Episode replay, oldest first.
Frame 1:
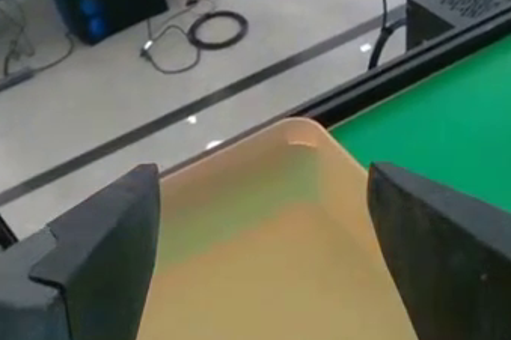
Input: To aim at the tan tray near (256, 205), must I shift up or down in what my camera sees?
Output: down
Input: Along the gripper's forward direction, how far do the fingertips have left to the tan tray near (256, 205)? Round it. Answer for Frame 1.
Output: 19 cm
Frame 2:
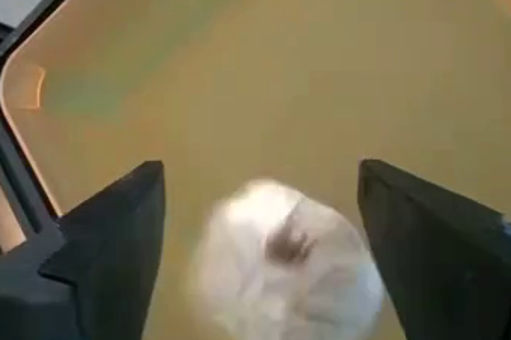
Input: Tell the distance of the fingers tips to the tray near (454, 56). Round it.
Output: 13 cm
